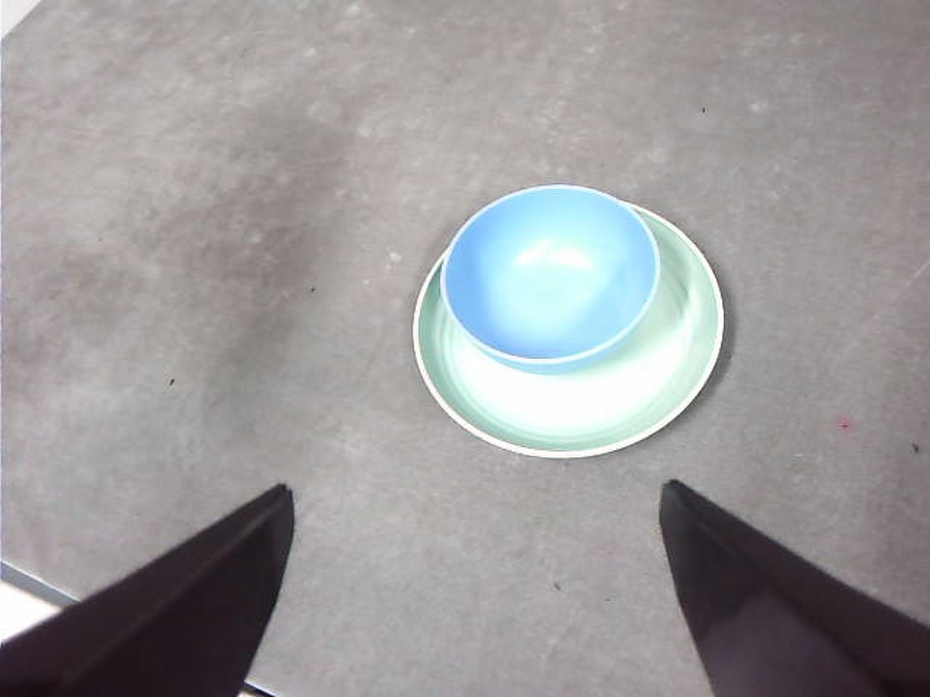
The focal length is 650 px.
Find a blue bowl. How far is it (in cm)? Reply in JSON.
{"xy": [550, 272], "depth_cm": 47.9}
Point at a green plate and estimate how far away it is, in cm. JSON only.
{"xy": [602, 407], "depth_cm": 41.8}
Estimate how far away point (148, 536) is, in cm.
43.1
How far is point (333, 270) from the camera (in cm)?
51.2
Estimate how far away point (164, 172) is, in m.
0.602
